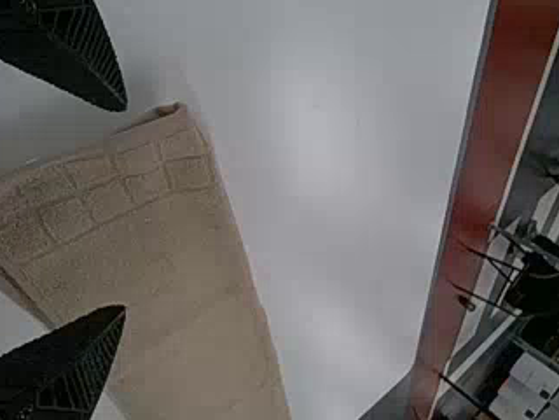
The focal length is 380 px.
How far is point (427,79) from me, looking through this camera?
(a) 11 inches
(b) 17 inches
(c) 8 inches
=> b
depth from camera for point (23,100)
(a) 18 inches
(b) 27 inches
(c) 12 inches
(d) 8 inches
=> d
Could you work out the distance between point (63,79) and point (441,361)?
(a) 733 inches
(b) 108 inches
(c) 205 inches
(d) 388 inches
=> c
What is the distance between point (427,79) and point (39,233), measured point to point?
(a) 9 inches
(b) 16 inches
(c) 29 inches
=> b
